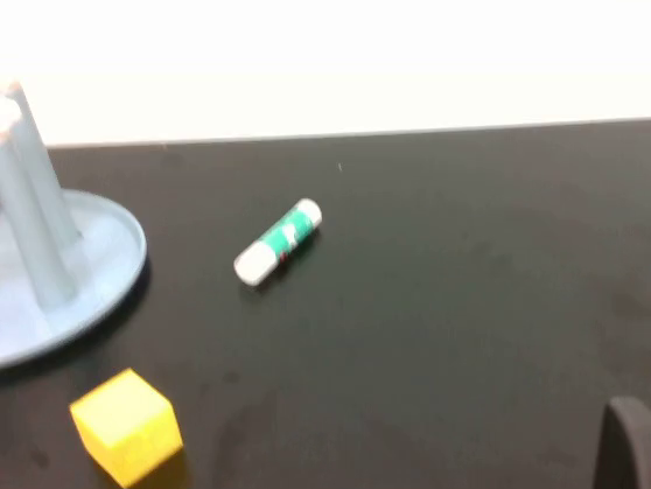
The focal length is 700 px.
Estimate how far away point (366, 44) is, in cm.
61.6
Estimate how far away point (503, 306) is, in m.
0.453
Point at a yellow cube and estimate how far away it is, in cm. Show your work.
Location: (125, 420)
Edges: (98, 386), (157, 465)
Apparent size = √((157 - 98)² + (465 - 386)²) = 99 px
Real size ≈ 4.9 cm
Distance = focal length × real size / apparent size = 700 × 4.9 / 99 = 34.6 cm
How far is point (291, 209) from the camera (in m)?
0.544
